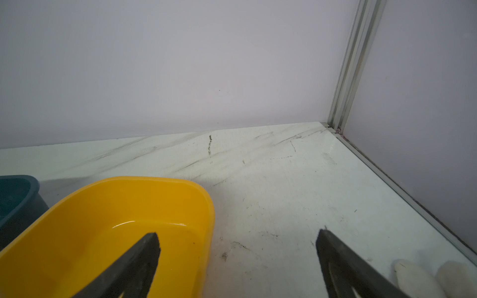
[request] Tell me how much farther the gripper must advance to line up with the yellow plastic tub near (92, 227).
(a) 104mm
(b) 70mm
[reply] b
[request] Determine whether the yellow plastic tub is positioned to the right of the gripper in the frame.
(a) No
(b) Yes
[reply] a
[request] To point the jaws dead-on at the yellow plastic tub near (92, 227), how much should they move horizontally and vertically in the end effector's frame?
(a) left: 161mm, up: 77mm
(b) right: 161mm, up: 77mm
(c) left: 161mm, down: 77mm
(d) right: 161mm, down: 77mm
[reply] c
